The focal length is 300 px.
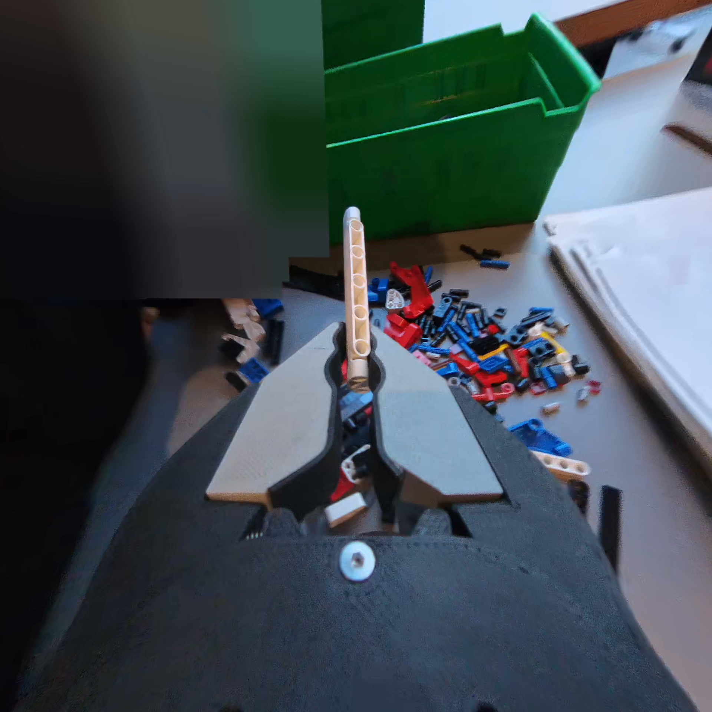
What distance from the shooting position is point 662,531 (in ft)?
0.490

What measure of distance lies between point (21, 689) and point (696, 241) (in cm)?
53.6

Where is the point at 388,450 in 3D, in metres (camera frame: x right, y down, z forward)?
(0.008, 0.023, 0.074)

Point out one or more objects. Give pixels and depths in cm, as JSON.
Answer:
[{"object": "white beam", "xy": [356, 285], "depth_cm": 12.8}]

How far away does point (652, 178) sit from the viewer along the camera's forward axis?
0.284 meters

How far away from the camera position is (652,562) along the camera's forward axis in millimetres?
144

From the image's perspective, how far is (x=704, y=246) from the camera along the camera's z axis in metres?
0.224

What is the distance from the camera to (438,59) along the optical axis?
33.6 centimetres

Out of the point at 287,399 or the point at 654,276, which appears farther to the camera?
the point at 654,276

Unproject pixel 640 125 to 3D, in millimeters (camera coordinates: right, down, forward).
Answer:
(316, -256, 332)

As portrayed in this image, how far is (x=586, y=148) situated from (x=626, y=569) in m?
0.401

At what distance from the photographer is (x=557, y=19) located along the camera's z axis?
36.8 cm

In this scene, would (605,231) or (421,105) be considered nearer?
(605,231)

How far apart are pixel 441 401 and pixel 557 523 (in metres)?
0.039

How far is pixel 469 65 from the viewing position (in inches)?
13.27

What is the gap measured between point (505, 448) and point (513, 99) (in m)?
0.455

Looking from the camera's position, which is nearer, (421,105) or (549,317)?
(549,317)

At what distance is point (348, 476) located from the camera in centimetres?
18.8
